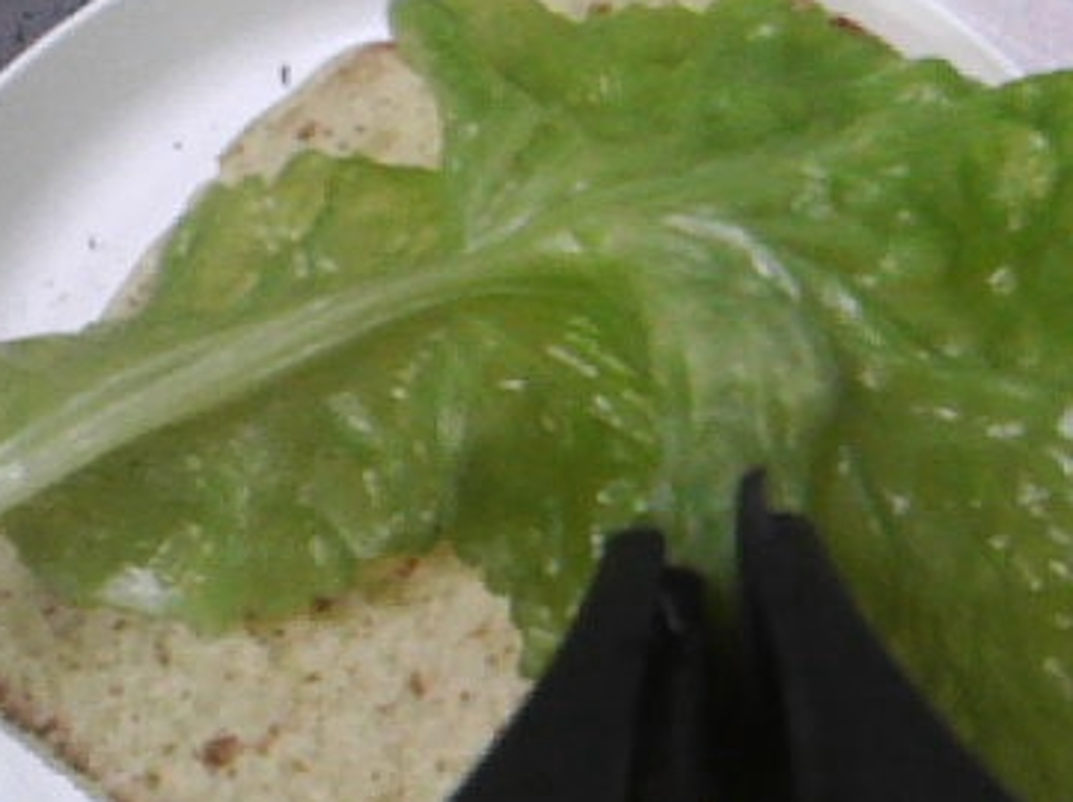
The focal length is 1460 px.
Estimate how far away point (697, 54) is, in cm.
18.0
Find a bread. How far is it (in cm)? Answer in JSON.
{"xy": [274, 755], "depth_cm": 17.2}
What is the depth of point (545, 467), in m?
0.159
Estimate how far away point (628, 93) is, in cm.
17.6
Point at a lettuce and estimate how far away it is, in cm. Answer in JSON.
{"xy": [717, 242], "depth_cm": 15.1}
